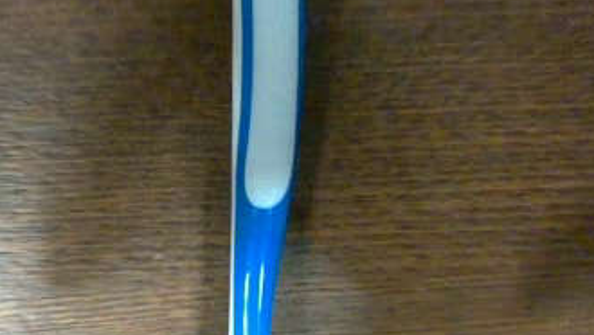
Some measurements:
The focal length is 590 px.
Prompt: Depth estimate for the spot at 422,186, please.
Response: It's about 10.4 centimeters away.

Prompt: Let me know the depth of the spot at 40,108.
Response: About 9.3 centimeters from the camera.

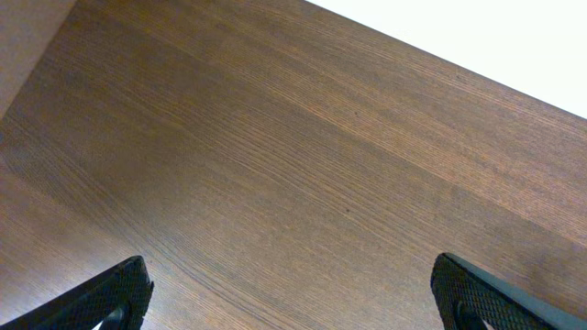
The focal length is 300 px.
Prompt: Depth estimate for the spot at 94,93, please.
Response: It's about 44.5 centimeters away.

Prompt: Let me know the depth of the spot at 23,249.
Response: About 41.5 centimeters from the camera.

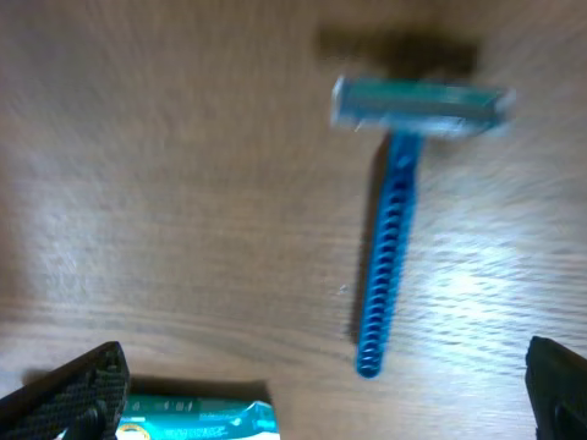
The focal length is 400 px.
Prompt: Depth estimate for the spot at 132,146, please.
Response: It's about 13.6 centimeters away.

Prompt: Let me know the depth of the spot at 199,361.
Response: About 18.6 centimeters from the camera.

